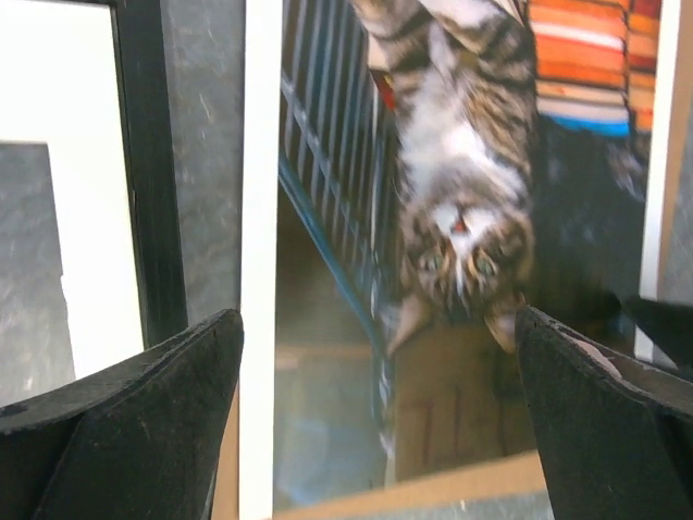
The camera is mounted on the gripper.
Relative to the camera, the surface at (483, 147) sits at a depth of 26 cm.
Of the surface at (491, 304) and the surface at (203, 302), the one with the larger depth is the surface at (491, 304).
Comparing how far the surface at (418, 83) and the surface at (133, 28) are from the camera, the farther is the surface at (418, 83).
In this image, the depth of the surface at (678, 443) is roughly 6 cm.
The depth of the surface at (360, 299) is 24 cm.
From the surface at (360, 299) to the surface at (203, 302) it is 8 cm.
